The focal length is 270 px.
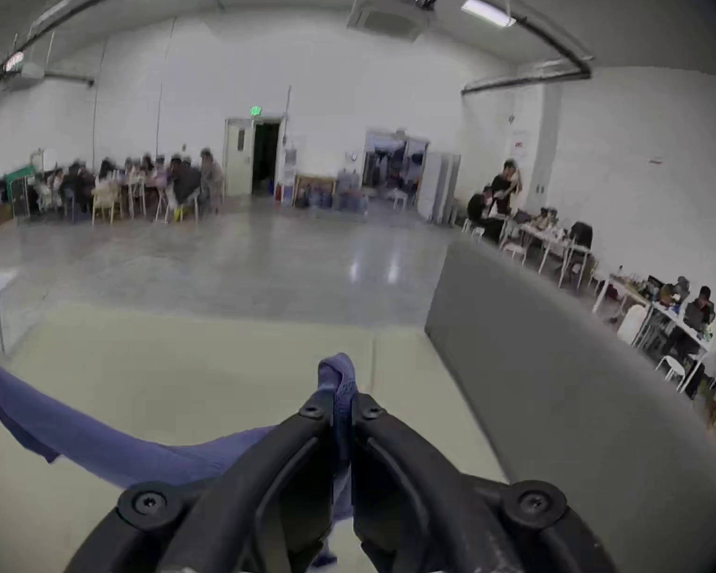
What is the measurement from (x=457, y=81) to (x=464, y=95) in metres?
0.431

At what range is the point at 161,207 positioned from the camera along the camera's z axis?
397.8 cm

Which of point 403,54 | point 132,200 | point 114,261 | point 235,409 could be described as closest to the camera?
point 235,409

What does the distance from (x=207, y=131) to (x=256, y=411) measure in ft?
22.810

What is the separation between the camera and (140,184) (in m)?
3.552

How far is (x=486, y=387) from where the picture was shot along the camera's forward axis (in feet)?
2.461

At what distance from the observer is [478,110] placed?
586.1 centimetres

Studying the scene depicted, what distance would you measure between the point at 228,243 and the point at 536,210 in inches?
283.08

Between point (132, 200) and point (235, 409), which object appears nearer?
point (235, 409)

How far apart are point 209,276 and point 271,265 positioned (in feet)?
2.464

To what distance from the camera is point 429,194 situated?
20.189 feet

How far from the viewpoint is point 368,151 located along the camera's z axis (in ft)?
20.667

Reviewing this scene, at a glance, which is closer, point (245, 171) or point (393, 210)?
point (245, 171)

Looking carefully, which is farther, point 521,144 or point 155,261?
point 521,144

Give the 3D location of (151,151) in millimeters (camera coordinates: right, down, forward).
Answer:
(-5310, -3525, 4889)

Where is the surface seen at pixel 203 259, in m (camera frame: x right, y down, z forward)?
(-1.819, -0.319, 2.776)

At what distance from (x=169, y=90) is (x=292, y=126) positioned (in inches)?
138.06

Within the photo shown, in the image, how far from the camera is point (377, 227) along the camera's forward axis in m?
5.291

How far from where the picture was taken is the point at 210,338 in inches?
36.38

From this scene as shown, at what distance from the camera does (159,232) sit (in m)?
3.326

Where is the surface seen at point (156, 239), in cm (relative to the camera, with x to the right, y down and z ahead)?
(-291.2, -67.6, 308.4)

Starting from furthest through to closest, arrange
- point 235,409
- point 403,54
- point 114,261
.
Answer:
1. point 403,54
2. point 114,261
3. point 235,409

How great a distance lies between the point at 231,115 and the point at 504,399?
714.6cm
